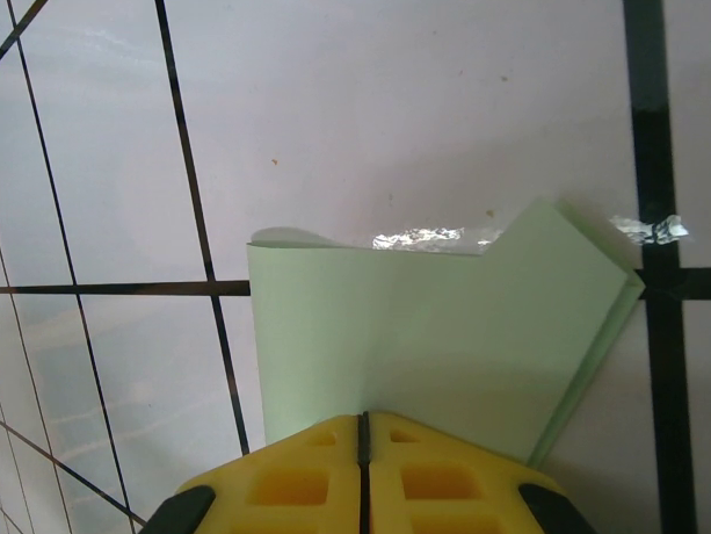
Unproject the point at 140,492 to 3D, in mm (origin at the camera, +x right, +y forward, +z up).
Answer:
(-87, 184, -92)

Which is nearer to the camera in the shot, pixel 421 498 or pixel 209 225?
pixel 421 498

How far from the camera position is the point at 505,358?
0.238 ft

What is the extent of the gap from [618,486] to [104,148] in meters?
0.16

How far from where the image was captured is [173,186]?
12.4 centimetres

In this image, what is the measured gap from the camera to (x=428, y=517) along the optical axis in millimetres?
57

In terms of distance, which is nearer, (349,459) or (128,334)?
(349,459)

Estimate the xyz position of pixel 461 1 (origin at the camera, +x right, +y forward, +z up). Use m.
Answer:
(0.015, 0.066, 0.038)

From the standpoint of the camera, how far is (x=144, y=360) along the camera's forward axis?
0.516ft

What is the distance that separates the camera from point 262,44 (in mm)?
93

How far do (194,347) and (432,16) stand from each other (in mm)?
107

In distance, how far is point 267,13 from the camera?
0.296 ft

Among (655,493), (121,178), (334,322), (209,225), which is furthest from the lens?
(121,178)

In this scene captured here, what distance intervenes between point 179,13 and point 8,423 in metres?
0.34

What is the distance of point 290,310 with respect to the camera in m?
0.10

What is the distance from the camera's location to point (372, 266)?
3.37 inches

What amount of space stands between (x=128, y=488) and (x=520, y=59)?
215mm

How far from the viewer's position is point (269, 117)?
3.76 inches

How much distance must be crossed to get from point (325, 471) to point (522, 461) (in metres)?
0.03

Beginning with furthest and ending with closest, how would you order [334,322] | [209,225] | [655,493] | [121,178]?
[121,178] > [209,225] > [334,322] > [655,493]

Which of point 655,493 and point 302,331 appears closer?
point 655,493

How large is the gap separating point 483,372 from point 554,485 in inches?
0.76

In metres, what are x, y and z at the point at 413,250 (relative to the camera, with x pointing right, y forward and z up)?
(0.010, 0.079, 0.003)
